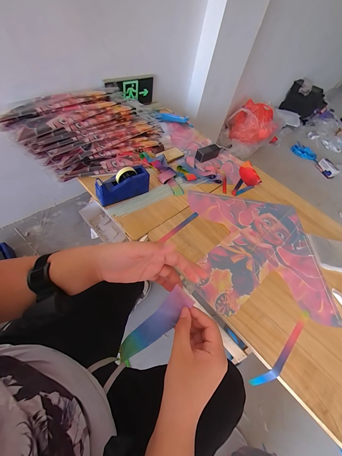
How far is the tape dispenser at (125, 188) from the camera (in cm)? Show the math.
Endpoints: (95, 194), (149, 177)
Actual size ≈ 22.6 cm
Apparent size = sqrt((149 - 95)^2 + (194 - 177)^2) = 57 px
Focal length ≈ 190 px
Depth = focal length * actual size / apparent size = 190 * 22.6 / 57 = 75.3 cm
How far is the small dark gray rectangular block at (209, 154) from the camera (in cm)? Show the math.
Endpoints: (195, 157), (220, 148)
Actual size ≈ 14.5 cm
Apparent size = sqrt((220 - 195)^2 + (157 - 148)^2) = 27 px
Depth = focal length * actual size / apparent size = 190 * 14.5 / 27 = 102.0 cm
